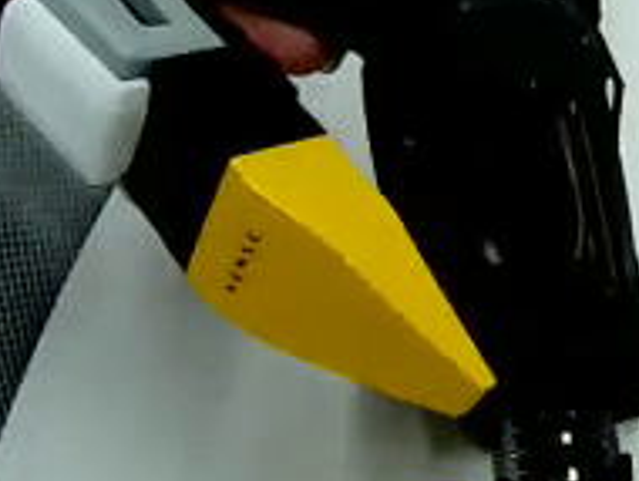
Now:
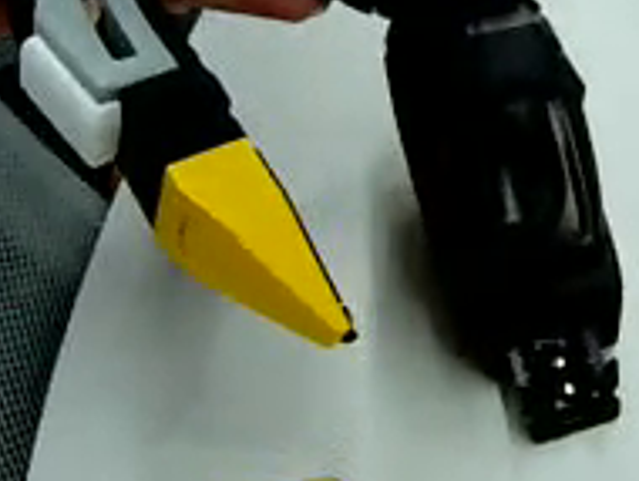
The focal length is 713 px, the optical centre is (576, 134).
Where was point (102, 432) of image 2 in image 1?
[62, 439]
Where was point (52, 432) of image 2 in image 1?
[16, 431]
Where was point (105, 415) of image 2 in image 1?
[68, 421]
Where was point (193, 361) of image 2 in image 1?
[162, 372]
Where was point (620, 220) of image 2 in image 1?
out of view
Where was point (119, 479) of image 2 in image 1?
out of view
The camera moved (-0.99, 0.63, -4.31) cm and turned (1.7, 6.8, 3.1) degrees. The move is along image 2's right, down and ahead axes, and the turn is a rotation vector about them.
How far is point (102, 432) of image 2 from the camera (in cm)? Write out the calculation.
In image 1: (62, 439)
Lens distortion: too large to triangulate
Depth by eye ≈ 17.3 cm
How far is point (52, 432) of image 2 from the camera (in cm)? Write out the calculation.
In image 1: (16, 431)
Lens distortion: too large to triangulate
Depth by eye ≈ 17.1 cm
